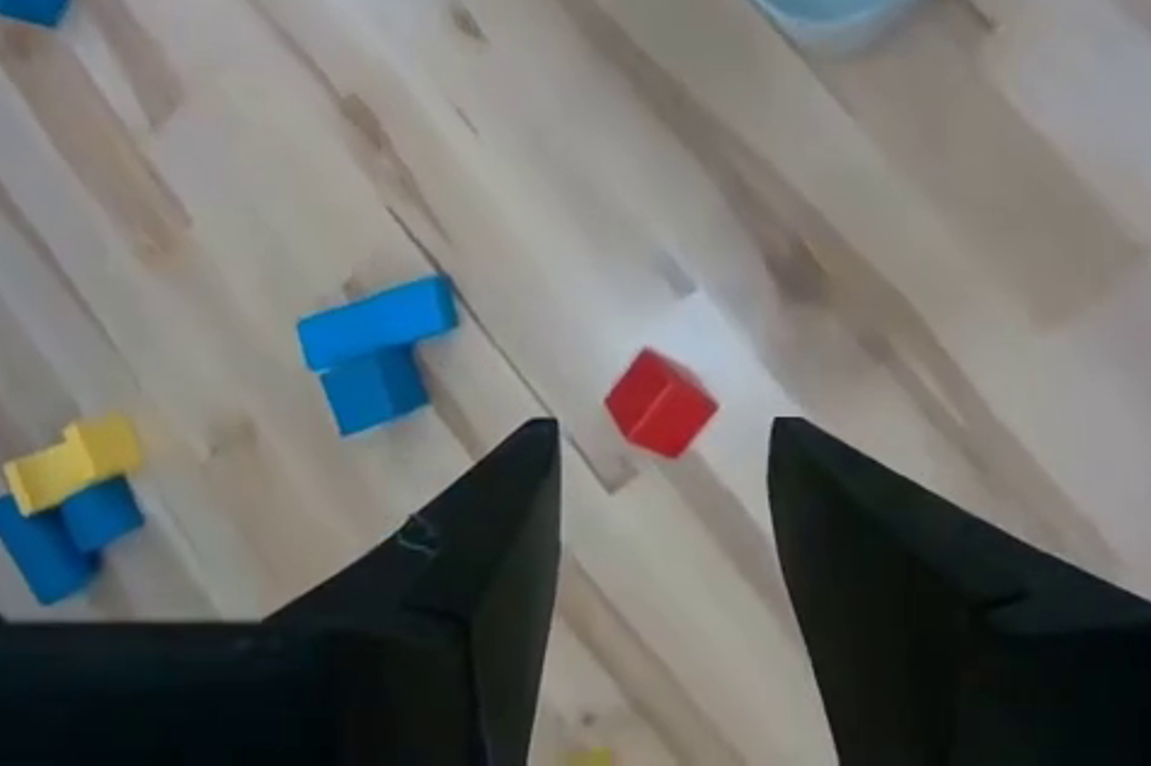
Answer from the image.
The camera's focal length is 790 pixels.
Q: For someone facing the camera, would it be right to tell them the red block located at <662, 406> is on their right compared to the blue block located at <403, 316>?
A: No.
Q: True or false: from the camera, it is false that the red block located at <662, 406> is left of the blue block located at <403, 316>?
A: True.
